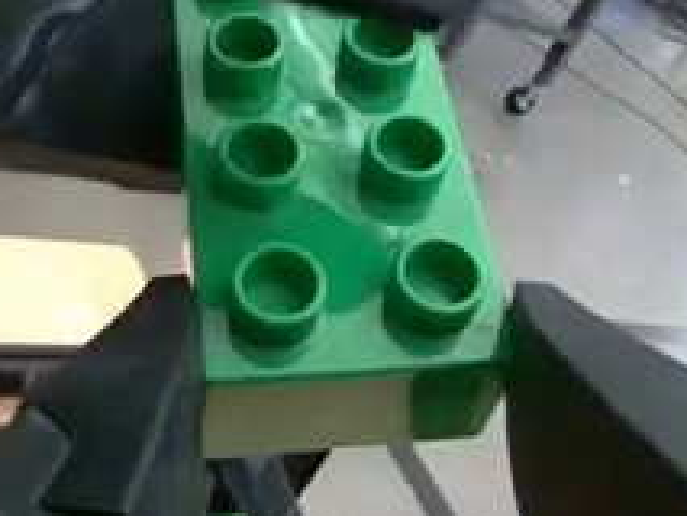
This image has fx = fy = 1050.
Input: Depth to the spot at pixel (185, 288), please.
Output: 3.9 inches
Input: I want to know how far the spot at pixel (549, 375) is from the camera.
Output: 3.5 inches
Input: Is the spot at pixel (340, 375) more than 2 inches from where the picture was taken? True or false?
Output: true
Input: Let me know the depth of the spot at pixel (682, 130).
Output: 181.7 inches
